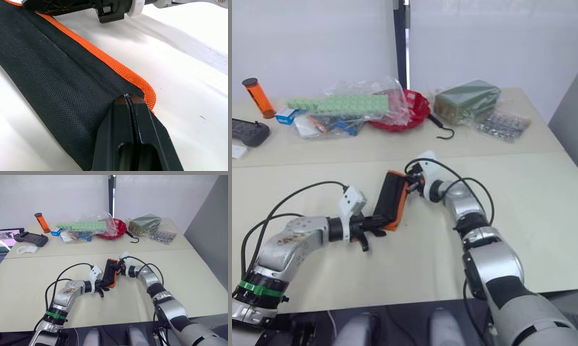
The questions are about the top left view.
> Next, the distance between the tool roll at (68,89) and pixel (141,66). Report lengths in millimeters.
About 84 mm.
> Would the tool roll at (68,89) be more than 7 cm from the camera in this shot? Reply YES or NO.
YES.
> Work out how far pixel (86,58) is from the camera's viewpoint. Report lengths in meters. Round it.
About 0.11 m.
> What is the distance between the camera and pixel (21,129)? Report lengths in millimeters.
About 92 mm.
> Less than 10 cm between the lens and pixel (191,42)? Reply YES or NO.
NO.
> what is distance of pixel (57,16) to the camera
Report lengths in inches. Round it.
About 6 in.
